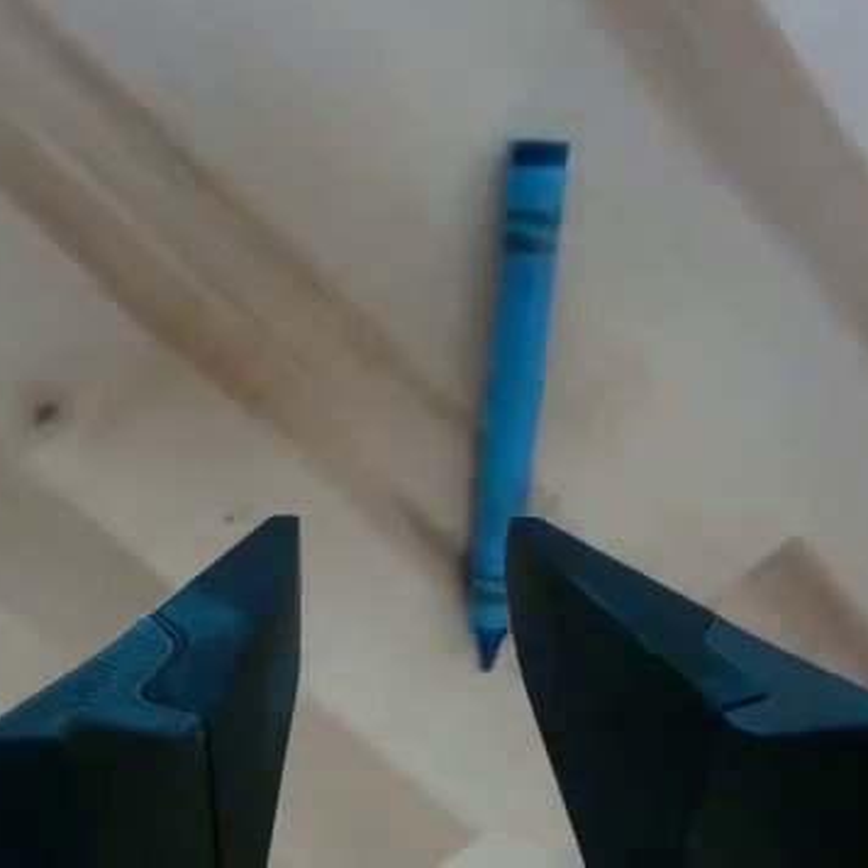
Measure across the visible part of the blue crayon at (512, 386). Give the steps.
Physical size ≈ 9.4 cm
Edge pixels: (482, 669), (539, 140)
Apparent size = sqrt((539 - 482)^2 + (669 - 140)^2) = 532 px
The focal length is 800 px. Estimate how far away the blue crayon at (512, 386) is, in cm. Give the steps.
Depth = focal length * physical size / apparent size = 800 * 9.4 / 532 = 14.1 cm
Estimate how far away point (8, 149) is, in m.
0.117
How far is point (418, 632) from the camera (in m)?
0.148
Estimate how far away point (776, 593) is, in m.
0.147
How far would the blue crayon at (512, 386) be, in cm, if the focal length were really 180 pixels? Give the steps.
Depth = focal length * physical size / apparent size = 180 * 9.4 / 532 = 3.2 cm
